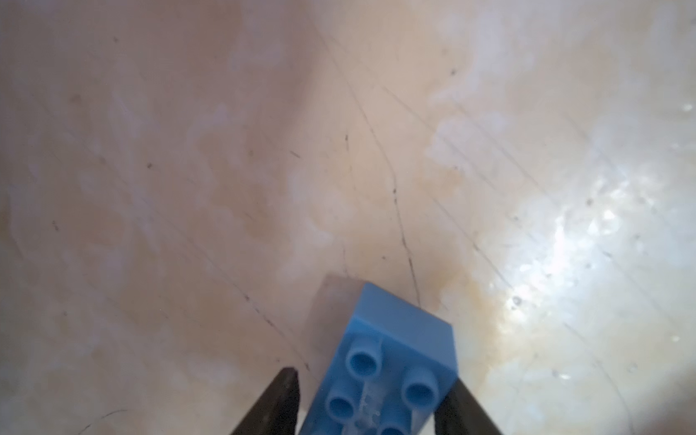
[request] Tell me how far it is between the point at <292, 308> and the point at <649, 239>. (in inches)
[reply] 4.2 inches.
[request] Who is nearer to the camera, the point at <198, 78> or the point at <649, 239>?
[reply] The point at <649, 239>.
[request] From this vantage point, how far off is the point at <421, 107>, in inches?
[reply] 2.9 inches.
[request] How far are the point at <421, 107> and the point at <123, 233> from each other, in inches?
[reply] 4.7 inches.
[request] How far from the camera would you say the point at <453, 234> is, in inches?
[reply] 3.2 inches.
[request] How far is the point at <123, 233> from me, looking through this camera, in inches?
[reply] 4.5 inches.
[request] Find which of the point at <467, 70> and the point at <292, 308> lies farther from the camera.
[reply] The point at <292, 308>.
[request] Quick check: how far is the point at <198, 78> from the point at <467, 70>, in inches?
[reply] 3.1 inches.
